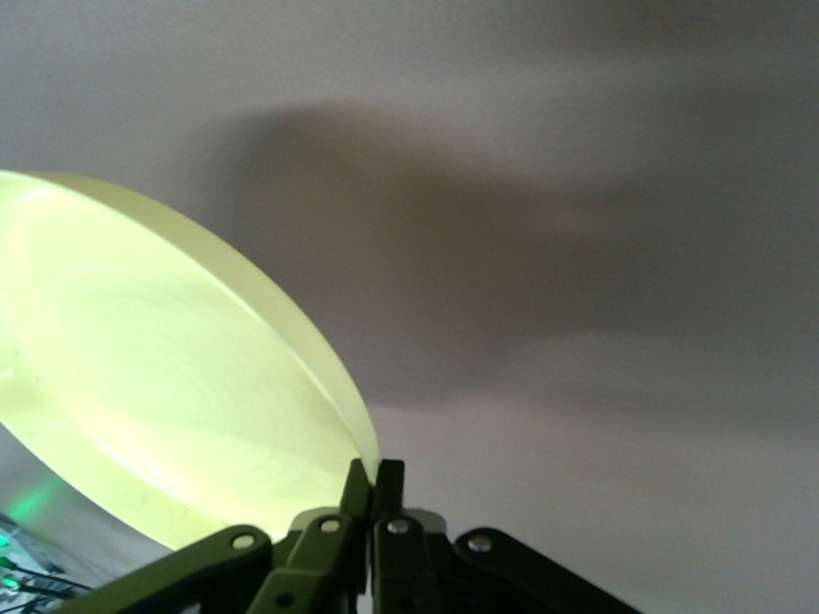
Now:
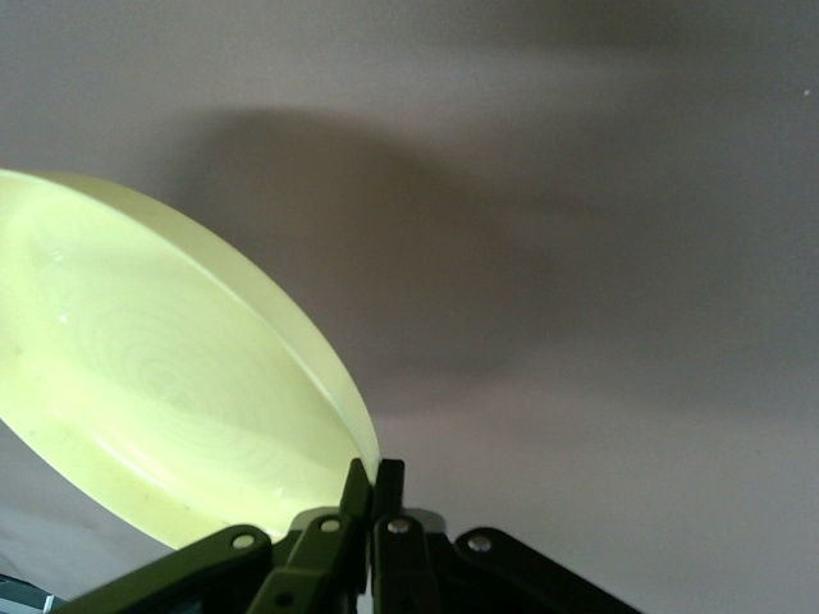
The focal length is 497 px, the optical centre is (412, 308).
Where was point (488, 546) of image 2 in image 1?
on the gripper
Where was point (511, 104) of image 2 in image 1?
[661, 117]
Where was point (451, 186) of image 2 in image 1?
[592, 205]
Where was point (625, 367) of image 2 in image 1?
[786, 385]
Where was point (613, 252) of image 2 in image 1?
[775, 262]
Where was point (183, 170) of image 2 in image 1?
[319, 209]
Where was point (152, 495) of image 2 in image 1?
moved
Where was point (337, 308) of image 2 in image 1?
[465, 335]
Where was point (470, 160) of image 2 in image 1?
[614, 178]
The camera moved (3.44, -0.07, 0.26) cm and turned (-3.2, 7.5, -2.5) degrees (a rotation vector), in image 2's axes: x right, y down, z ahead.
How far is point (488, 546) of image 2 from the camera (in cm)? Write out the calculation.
Match in image 1: it moves with the camera, so can't triangulate
Depth: about 10.7 cm
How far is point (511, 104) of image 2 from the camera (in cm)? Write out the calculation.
Match in image 1: (661, 117)
Lens distortion: small
Without the rotation = (661, 117) rotated by (3.2, -7.5, 2.5) degrees = (597, 106)
Disparity in x = 597 - 511 = 86 px
Pixels from centre = 597 - 412 = 185 px
Depth = (focal length * move right - pixels from centre * move ahead) / disparity = (497 * 3.44 - 185 * 0.26) / 86 = (1709.68 - 48.1) / 86 = 1661.58 / 86 = 19.3 cm
